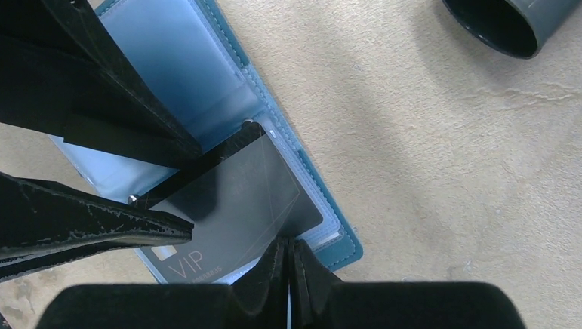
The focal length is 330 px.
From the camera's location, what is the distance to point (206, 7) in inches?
5.37

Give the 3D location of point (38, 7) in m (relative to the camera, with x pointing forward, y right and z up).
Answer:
(0.075, -0.058, 0.036)

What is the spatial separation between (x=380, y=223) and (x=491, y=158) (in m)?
0.05

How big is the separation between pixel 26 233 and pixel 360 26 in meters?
0.13

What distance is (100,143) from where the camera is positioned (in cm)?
12.9

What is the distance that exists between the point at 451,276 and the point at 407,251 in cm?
2.3

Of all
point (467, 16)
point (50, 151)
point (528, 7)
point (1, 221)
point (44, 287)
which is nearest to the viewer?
point (1, 221)

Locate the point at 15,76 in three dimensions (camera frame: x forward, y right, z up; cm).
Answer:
(9.6, -8.1, 2.6)

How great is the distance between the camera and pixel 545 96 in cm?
12.7

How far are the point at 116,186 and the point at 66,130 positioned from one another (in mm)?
45

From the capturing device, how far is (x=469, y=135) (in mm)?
135

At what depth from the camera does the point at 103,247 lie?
0.378ft

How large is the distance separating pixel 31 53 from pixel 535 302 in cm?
20.9

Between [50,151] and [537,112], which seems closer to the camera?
[537,112]

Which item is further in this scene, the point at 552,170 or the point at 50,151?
the point at 50,151

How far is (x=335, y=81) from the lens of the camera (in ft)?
0.46

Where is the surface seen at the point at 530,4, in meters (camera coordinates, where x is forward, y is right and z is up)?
(0.088, 0.064, 0.043)

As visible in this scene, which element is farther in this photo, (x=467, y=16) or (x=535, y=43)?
(x=467, y=16)

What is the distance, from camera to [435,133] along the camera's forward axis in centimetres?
13.7

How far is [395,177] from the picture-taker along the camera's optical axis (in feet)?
0.47

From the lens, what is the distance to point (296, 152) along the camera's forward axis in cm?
14.7

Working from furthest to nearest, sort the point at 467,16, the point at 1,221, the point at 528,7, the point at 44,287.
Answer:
the point at 44,287 > the point at 467,16 > the point at 528,7 > the point at 1,221

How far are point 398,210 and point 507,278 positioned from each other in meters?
0.06
